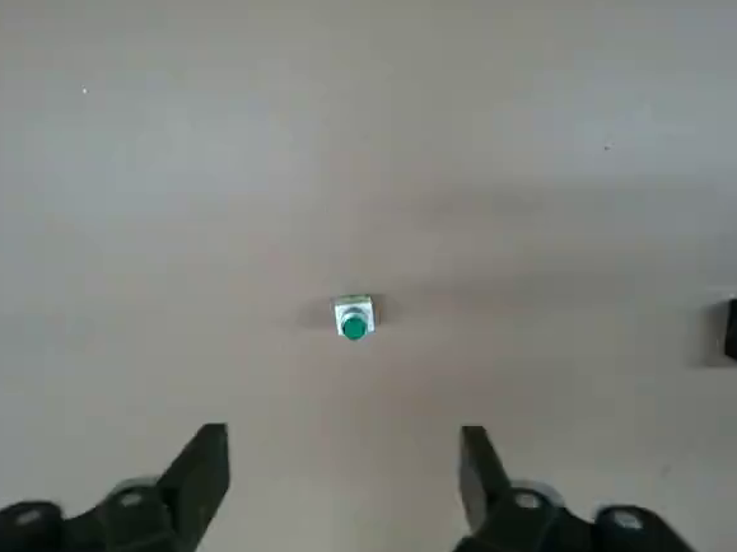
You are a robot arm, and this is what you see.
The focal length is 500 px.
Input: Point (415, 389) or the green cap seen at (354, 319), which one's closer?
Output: green cap seen at (354, 319)
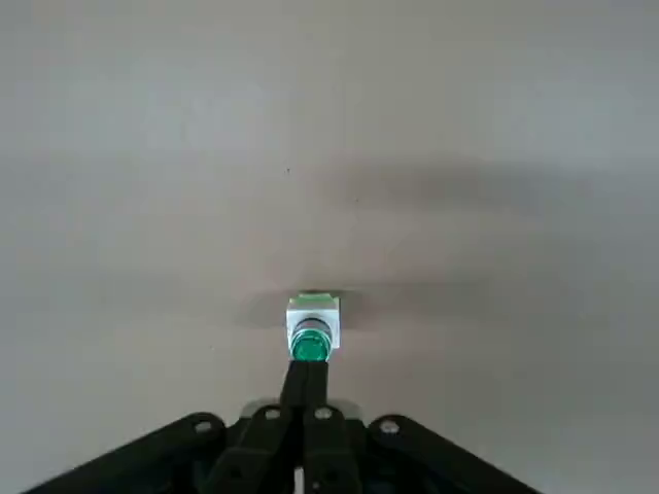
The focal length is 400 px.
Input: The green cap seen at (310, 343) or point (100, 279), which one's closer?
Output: green cap seen at (310, 343)
